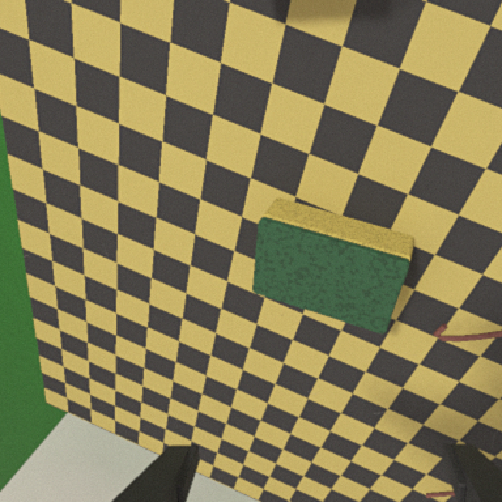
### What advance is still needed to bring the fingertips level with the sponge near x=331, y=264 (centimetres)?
approximately 16.6 cm

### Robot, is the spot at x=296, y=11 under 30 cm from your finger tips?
yes

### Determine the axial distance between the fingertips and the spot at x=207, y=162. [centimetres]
approximately 20.8 cm

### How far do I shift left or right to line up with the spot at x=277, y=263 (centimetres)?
left 2.6 cm

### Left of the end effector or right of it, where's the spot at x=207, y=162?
left

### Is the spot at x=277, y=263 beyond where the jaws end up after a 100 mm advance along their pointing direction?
yes

